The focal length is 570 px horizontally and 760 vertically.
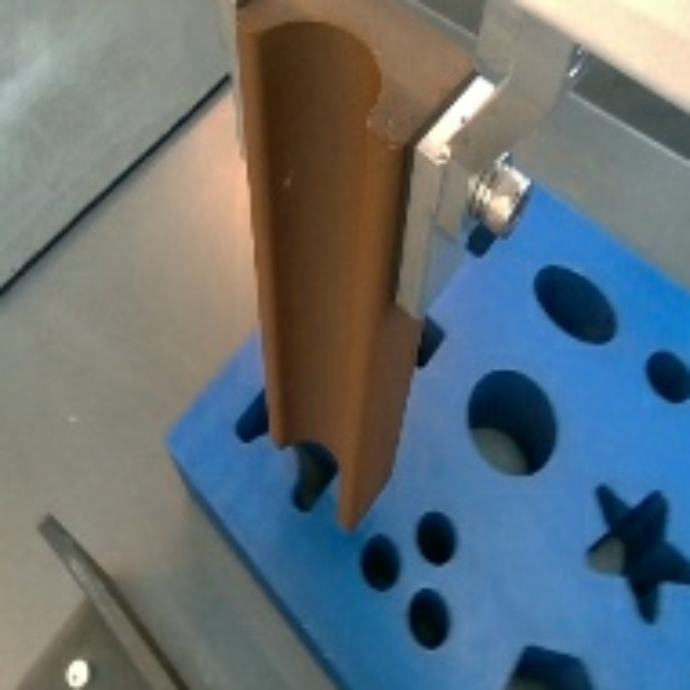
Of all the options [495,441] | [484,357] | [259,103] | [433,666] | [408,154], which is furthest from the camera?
[495,441]

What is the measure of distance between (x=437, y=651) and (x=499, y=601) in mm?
31

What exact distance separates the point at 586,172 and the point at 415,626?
27.3 centimetres

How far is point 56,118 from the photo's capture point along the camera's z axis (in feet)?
1.242

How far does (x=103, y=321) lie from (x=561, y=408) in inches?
10.72

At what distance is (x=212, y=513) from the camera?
0.879 feet

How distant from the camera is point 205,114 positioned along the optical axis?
1.412ft

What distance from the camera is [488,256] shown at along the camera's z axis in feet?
1.029

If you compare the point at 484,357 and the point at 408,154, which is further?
the point at 484,357

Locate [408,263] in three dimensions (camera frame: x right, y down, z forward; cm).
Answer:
(1.4, -1.3, 12.4)

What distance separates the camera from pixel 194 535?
0.302 m

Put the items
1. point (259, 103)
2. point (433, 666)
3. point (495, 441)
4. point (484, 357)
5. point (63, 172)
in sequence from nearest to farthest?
point (259, 103) → point (433, 666) → point (484, 357) → point (495, 441) → point (63, 172)

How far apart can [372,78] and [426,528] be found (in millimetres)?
183

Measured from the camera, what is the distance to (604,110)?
430 millimetres

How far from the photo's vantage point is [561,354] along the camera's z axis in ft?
0.948

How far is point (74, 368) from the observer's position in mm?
342

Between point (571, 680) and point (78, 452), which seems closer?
point (571, 680)

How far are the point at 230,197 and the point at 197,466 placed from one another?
0.179m

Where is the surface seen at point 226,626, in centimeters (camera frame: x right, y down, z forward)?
(-5.9, 10.6, 28.4)

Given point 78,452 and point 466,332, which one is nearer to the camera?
point 466,332

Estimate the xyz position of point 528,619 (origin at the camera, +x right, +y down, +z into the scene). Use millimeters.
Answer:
(75, 84, 238)

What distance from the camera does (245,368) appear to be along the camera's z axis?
285 millimetres

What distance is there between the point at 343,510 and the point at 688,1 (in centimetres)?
17.0
